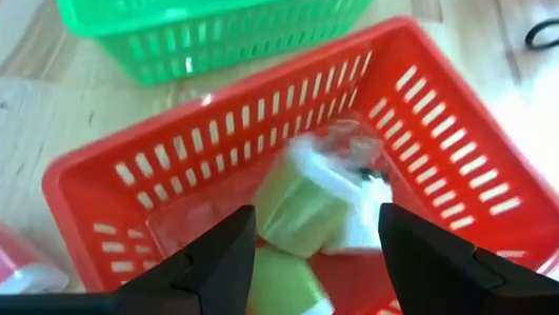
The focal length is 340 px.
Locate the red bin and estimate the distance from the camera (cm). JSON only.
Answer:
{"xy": [463, 136], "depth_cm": 14.8}

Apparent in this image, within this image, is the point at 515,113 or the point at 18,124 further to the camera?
the point at 515,113

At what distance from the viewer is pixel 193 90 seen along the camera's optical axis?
18.4 centimetres

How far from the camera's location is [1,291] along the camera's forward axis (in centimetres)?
11.6

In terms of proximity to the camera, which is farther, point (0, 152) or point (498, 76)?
point (498, 76)

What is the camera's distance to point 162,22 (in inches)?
5.24

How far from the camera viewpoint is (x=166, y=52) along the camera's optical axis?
6.03 inches

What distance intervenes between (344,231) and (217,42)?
102mm

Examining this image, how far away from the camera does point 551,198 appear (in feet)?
0.414

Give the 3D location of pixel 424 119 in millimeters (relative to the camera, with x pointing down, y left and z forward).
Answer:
(-18, -69, 161)

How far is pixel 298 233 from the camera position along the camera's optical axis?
0.132 m

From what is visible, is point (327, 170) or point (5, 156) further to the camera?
point (5, 156)

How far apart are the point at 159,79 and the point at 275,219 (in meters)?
0.095

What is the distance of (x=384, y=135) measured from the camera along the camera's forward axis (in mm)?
183

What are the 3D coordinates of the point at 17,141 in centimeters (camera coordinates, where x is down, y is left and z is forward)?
(-0.7, 12.1, 16.3)

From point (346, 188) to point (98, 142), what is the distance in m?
0.087

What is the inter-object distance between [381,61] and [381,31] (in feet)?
0.066

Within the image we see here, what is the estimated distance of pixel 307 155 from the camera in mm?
135
